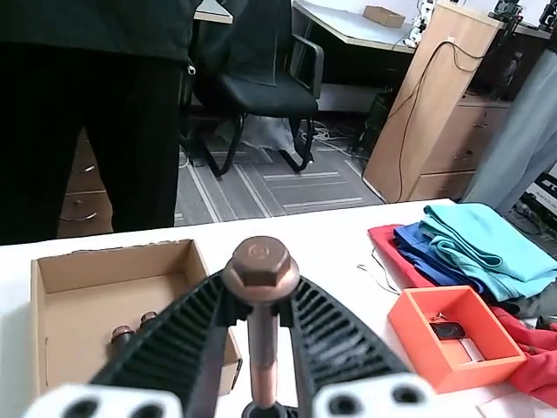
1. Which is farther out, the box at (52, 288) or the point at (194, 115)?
The point at (194, 115) is the more distant one.
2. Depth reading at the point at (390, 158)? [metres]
Approximately 2.03 m.
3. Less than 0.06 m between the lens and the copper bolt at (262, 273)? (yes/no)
no
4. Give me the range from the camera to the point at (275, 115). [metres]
1.79 m or so.
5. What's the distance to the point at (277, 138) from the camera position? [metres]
Around 2.20 m.
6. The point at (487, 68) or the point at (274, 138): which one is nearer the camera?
The point at (487, 68), I think.
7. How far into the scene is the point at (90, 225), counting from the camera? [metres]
Around 1.32 m.
